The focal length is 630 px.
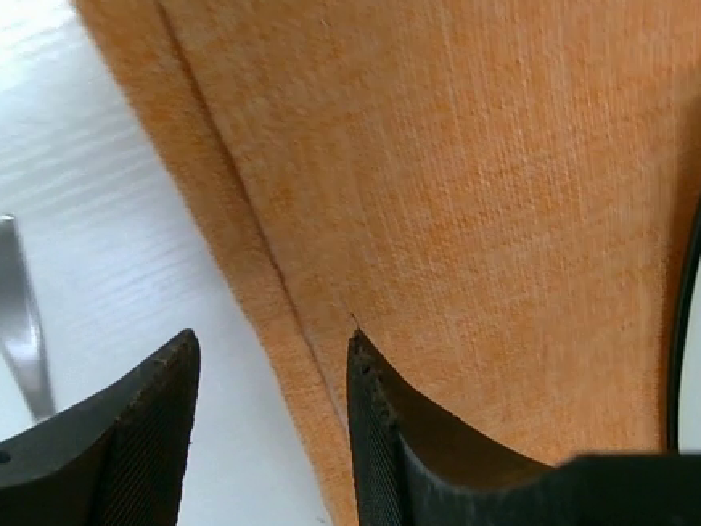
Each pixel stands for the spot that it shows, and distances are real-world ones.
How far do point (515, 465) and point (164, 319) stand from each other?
0.15 m

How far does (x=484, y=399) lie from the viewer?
0.22 metres

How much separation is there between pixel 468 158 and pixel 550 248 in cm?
4.4

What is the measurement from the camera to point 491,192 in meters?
0.18

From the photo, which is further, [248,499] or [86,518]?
[248,499]

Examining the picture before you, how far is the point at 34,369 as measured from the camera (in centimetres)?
19.9

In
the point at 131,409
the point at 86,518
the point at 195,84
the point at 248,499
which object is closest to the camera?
the point at 86,518

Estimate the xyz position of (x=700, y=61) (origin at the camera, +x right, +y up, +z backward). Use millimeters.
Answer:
(91, 52, -172)

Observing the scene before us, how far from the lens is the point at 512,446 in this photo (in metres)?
0.24

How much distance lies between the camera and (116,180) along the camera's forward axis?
0.566ft

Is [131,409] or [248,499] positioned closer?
[131,409]

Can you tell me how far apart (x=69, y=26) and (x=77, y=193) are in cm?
4.5

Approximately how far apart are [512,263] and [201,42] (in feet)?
0.35

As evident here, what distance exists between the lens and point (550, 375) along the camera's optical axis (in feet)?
0.73

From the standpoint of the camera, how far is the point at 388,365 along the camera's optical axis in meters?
0.12

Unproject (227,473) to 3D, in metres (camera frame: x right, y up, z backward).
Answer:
(-0.048, -0.082, -0.242)

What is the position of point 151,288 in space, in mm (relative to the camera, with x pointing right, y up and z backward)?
(-62, -8, -193)

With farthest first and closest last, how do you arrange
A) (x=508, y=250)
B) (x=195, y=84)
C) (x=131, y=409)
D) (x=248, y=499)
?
(x=248, y=499), (x=508, y=250), (x=195, y=84), (x=131, y=409)

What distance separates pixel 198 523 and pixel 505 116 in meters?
0.20

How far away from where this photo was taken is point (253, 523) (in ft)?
0.86

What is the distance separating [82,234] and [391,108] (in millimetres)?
95

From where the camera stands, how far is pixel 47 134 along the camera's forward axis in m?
0.16

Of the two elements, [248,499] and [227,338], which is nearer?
[227,338]
